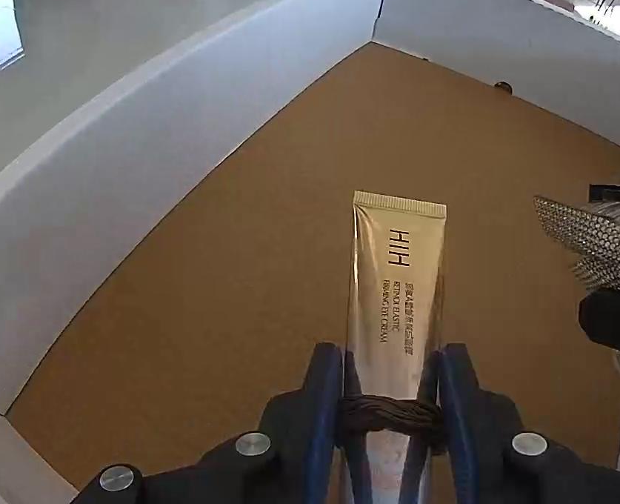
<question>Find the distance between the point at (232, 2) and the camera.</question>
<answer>1.754 meters</answer>
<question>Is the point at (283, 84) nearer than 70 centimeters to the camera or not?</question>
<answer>Yes</answer>
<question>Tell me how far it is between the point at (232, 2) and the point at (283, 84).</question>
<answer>1.748 meters</answer>
